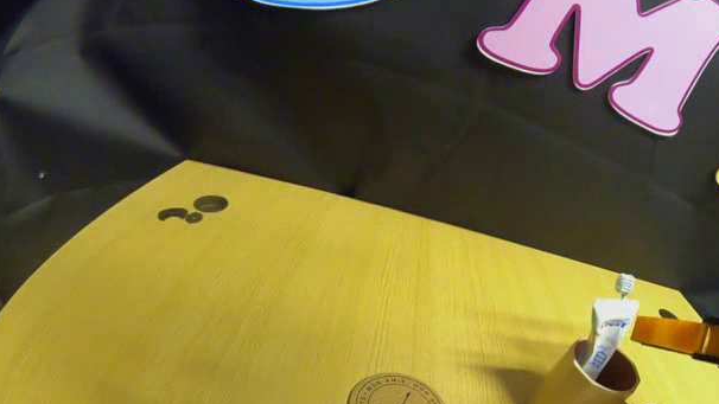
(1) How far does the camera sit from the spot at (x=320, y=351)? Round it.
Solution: 0.34 m
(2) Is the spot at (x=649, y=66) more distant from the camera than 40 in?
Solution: no
